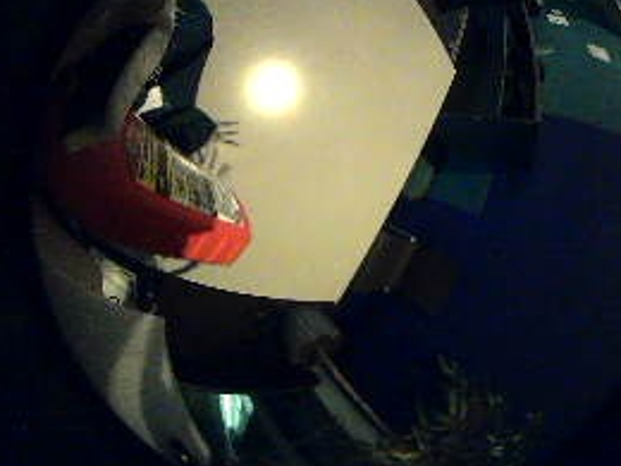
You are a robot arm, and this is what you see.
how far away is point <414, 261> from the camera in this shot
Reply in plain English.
Point <414, 261> has a depth from the camera of 46.3 in.
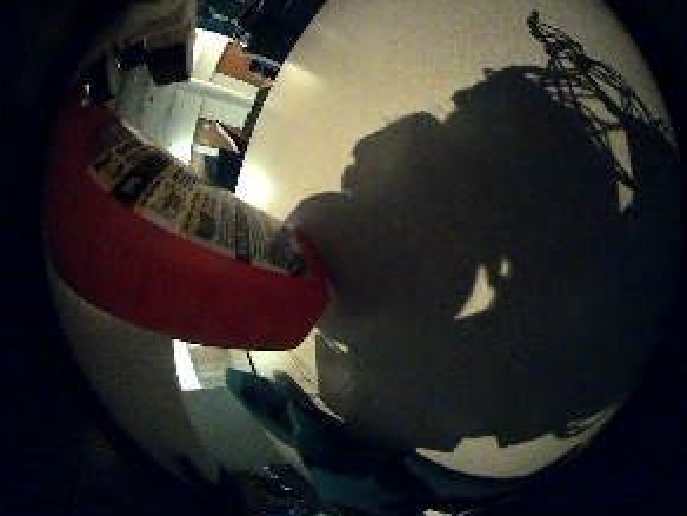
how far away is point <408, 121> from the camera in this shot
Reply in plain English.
Point <408, 121> has a depth from the camera of 2.3 in.
